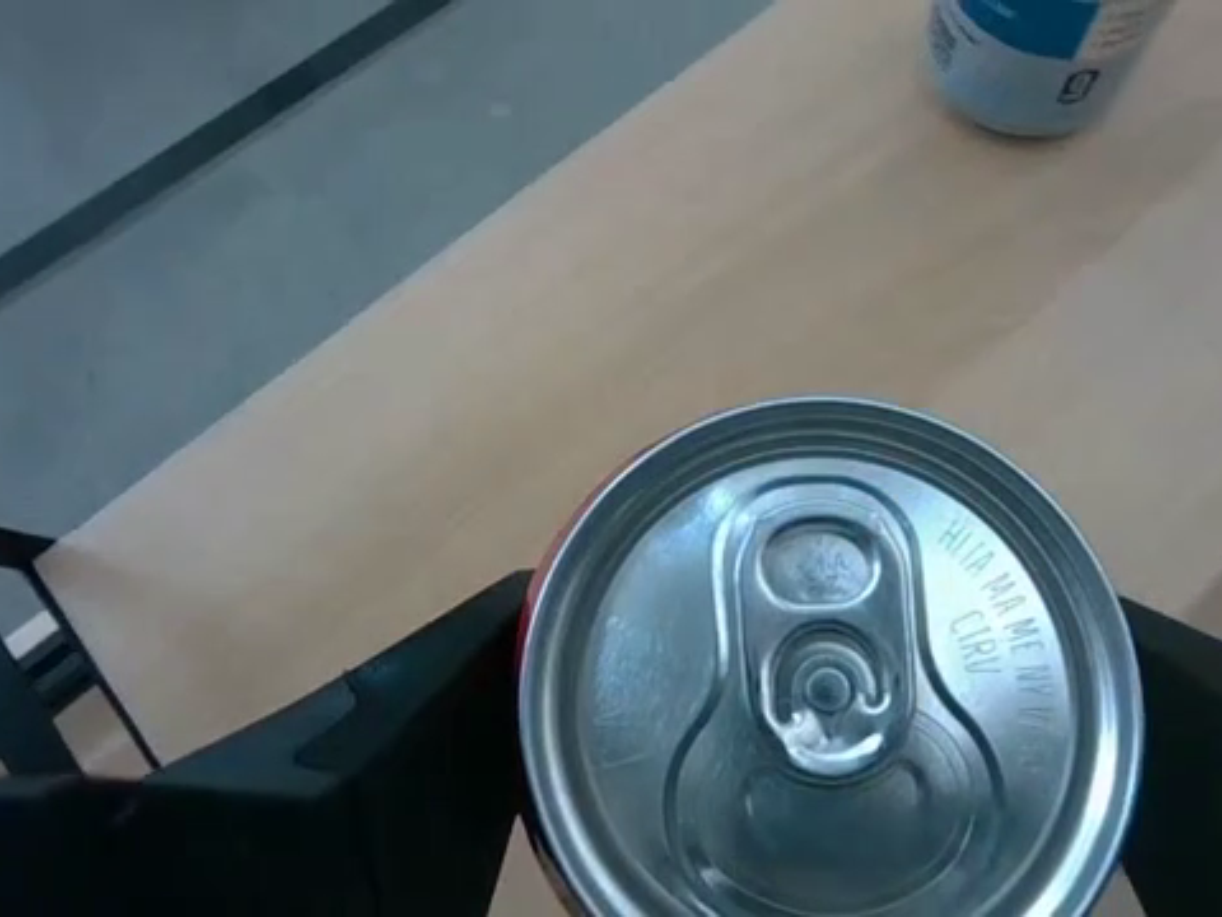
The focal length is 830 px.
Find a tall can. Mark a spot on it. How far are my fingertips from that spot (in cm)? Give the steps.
Where the fingertips would meet: at (799, 610), depth ~ 11.0 cm
Tall can: at (831, 727), depth ~ 7.0 cm
Ahead = object depth - fingertip depth = 7.0 - 11.0 = -4.0 cm
Right of the fingertips ~ -0.1 cm
Down from the fingertips ~ 0.3 cm
Total distance = sqrt(ahead**2 + right**2 + down**2) = sqrt((-4.0)**2 + (-0.1)**2 + 0.3**2) = 4.0 cm
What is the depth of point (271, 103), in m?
1.422
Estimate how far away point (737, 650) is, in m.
0.072
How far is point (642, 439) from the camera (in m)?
0.207
